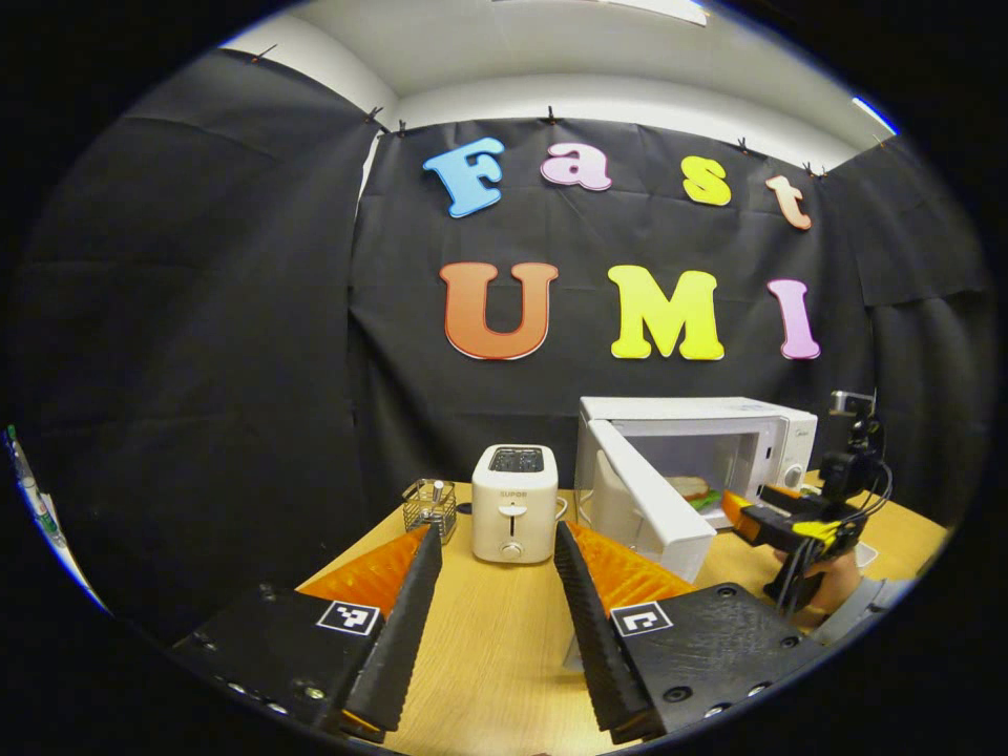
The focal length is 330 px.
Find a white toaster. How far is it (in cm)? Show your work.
Position in the image: (515, 502)
Edges: (471, 505), (557, 505)
Span in pixels = 557 − 471 = 86 px
Real span ≈ 11.2 cm
Distance = focal length × real span ÷ span in pixels = 330 × 11.2 ÷ 86 = 43.0 cm
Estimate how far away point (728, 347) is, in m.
0.775
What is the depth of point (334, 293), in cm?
72.9
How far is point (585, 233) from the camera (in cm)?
81.8
